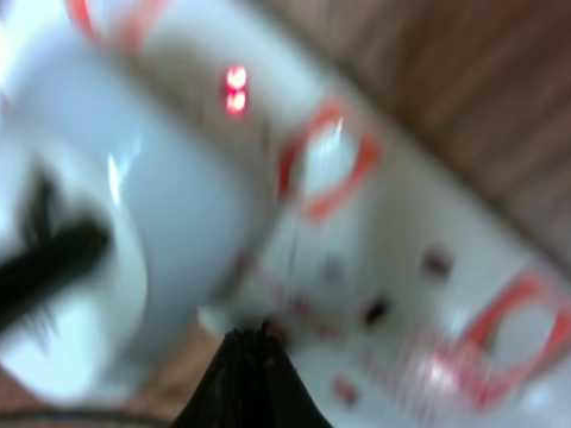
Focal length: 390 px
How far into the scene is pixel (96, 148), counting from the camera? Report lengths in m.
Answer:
0.048 m.
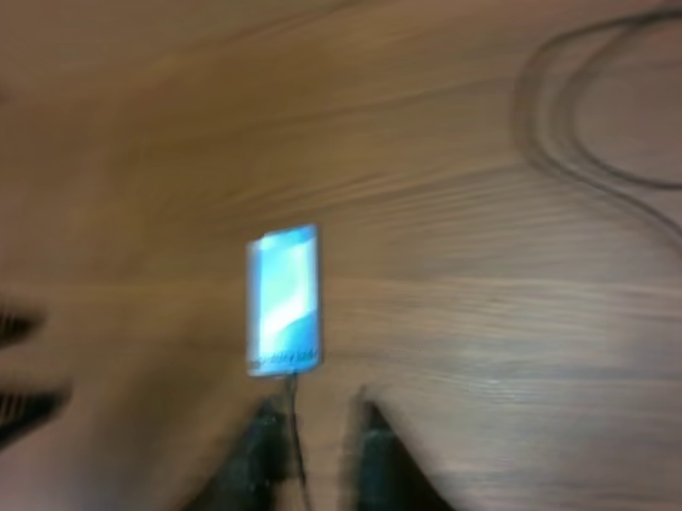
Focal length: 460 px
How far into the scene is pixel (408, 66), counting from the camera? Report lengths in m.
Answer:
0.542 m.
